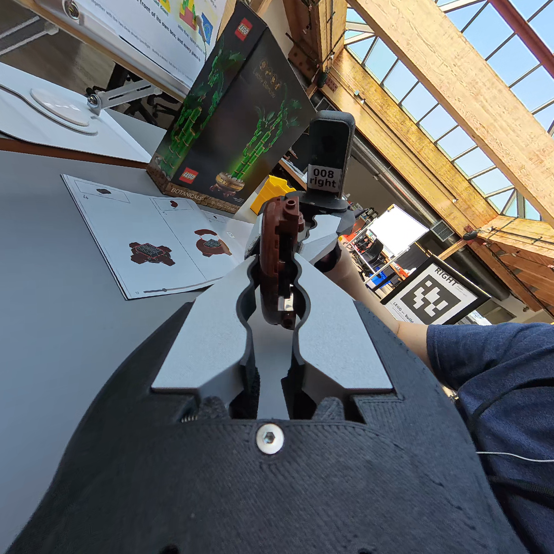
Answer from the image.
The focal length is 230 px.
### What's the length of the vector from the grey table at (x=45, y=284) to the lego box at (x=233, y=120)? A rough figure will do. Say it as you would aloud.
Thirty-one centimetres.

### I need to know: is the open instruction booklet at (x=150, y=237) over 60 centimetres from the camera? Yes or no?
No.

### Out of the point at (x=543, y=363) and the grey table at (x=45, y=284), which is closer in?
The grey table at (x=45, y=284).

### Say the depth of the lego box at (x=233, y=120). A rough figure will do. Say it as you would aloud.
Thirty-five centimetres.

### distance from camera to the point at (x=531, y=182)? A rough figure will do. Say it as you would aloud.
Three hundred fifty-one centimetres.

